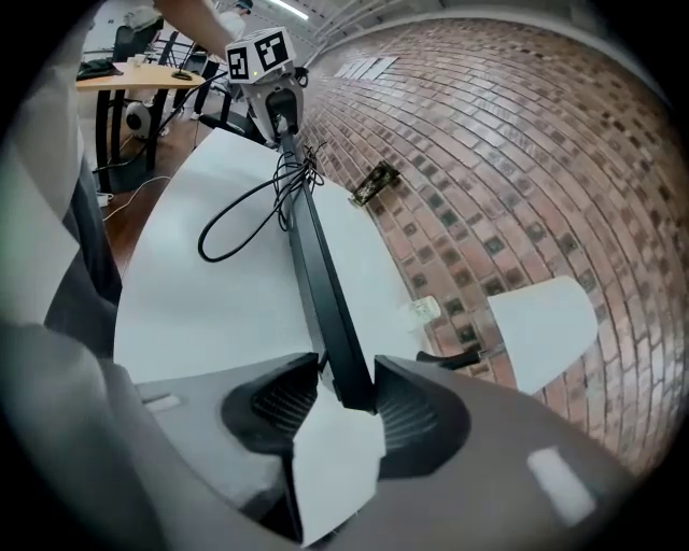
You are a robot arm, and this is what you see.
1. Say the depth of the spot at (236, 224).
0.214 m.
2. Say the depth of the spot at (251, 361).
0.145 m.
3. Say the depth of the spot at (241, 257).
0.197 m.
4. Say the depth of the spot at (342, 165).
0.828 m.
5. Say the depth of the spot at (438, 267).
0.449 m.
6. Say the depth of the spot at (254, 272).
0.200 m.
